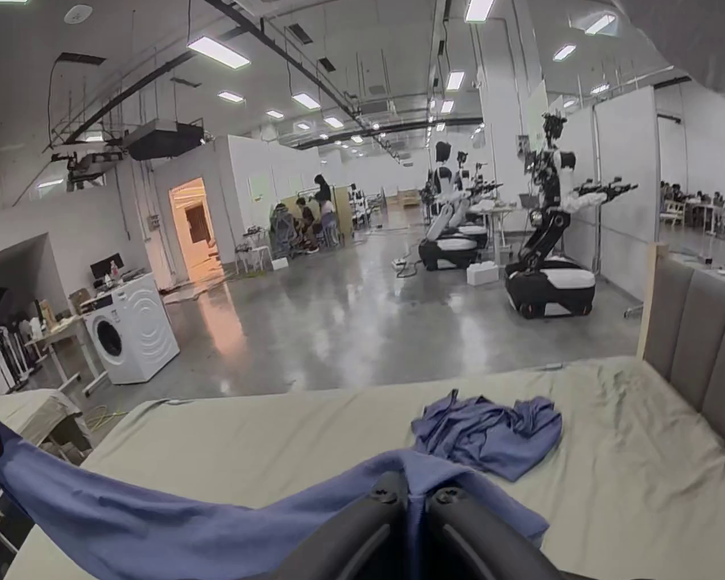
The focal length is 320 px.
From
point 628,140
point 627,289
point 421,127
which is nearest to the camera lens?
point 628,140

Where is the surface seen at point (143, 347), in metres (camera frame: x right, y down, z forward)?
(-1.964, 0.414, 2.455)

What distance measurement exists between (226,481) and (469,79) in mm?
7851

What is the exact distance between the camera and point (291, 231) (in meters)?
6.753

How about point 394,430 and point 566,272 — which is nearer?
point 394,430

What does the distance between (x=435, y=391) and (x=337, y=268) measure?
429.4 cm

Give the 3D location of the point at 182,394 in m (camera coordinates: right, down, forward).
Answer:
(-1.386, 0.718, 2.140)

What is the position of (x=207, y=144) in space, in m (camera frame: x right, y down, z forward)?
(-3.490, -3.305, 6.395)

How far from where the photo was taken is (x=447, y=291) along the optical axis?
316.2 cm

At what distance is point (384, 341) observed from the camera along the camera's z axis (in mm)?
2352

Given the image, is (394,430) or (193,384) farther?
(193,384)

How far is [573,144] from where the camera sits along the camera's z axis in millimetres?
2854

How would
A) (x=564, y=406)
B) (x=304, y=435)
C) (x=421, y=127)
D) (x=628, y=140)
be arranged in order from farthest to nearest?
(x=421, y=127)
(x=628, y=140)
(x=304, y=435)
(x=564, y=406)

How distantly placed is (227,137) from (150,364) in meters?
5.561

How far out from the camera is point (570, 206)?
6.208 feet

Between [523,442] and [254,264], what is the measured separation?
6579 millimetres

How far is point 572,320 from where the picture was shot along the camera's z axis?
2058 mm

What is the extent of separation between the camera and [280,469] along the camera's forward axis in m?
0.689

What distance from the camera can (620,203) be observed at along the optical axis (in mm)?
2162

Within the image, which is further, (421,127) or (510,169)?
(421,127)

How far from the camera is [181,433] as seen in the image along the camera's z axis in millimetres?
905

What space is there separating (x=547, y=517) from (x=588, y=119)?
3.509 meters

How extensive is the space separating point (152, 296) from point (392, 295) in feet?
7.783
